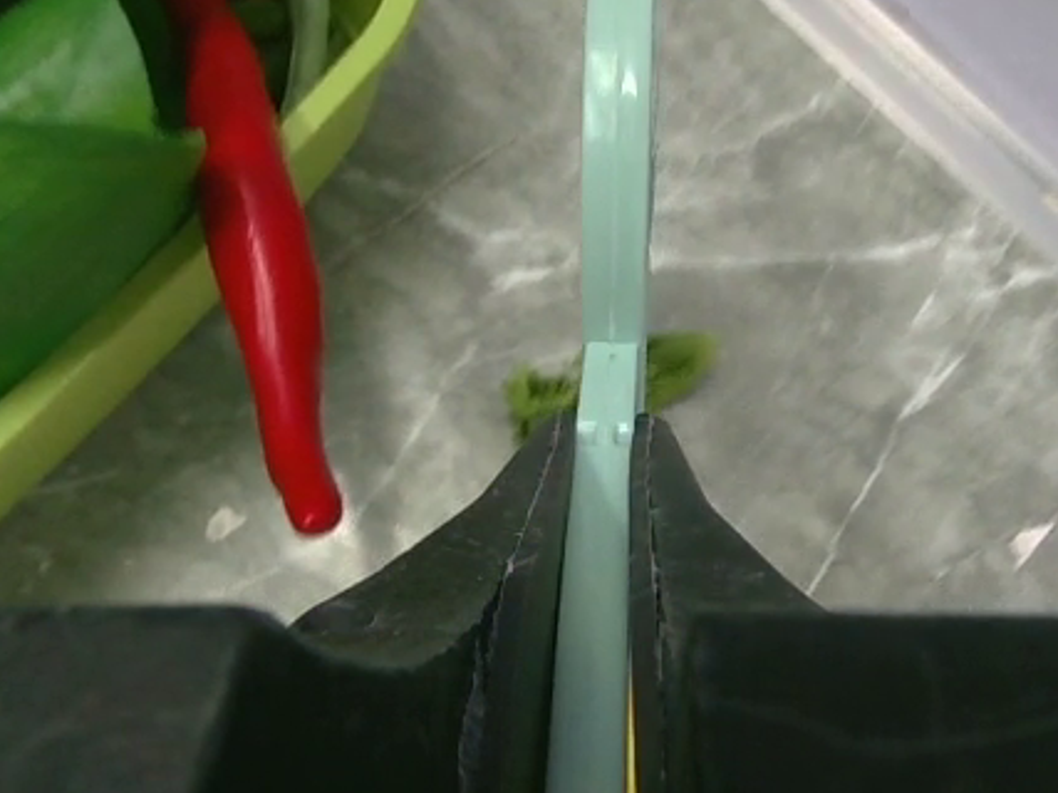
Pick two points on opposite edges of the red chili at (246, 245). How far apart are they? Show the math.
Actual size ≈ 2.0 cm
Opposite edges: (209, 255), (305, 231)
Apparent size = √((305 − 209)² + (255 − 231)²) = 99 px
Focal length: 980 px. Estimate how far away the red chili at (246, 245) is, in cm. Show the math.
Distance = focal length × actual size ÷ apparent size = 980 × 2.0 ÷ 99 = 19.8 cm
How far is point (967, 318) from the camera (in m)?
0.35
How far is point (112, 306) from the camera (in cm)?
21.6
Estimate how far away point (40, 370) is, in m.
0.21
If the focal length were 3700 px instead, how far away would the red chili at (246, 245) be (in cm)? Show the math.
Distance = focal length × actual size ÷ apparent size = 3700 × 2.0 ÷ 99 = 74.7 cm
